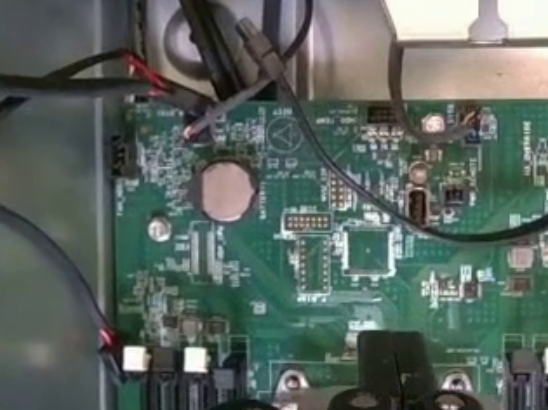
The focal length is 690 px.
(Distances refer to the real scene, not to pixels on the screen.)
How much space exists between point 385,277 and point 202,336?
6.8 cm

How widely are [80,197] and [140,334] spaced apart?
0.183 feet

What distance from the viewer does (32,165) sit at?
0.200m

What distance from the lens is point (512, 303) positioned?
22.8 cm

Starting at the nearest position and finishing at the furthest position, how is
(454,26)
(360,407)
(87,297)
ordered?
(360,407) < (454,26) < (87,297)

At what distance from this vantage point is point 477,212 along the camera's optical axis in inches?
8.94

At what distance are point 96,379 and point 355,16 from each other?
0.157 meters

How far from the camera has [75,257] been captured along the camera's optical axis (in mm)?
229

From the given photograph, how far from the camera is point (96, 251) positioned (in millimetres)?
244

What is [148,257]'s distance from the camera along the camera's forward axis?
9.82 inches

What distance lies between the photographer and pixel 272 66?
194 millimetres

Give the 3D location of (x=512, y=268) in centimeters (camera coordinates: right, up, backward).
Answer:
(8.1, -2.2, -22.7)

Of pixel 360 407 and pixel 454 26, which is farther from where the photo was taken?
pixel 454 26

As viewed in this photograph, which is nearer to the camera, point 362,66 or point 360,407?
point 360,407

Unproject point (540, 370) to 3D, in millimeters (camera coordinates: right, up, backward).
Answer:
(86, -54, -217)

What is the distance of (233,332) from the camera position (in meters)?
0.246

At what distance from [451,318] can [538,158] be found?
62 mm
